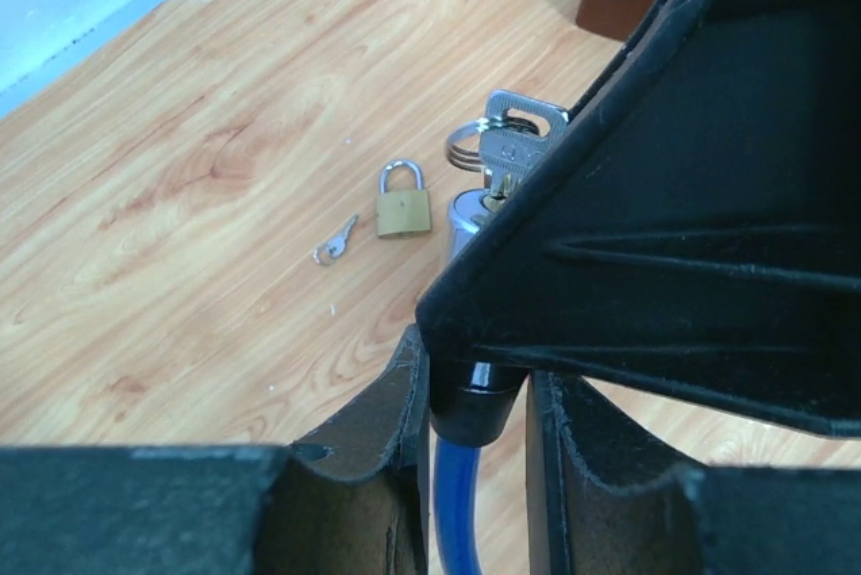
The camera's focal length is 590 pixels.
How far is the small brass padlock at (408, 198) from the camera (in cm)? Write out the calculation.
Real size ≈ 3.5 cm
Edge pixels: (377, 198), (427, 198)
Size in the image = 427 - 377 = 50 px
Distance = focal length × real size / size in the image = 590 × 3.5 / 50 = 41.3 cm
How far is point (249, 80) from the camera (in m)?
0.447
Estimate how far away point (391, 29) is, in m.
0.454
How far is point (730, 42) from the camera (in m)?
0.070
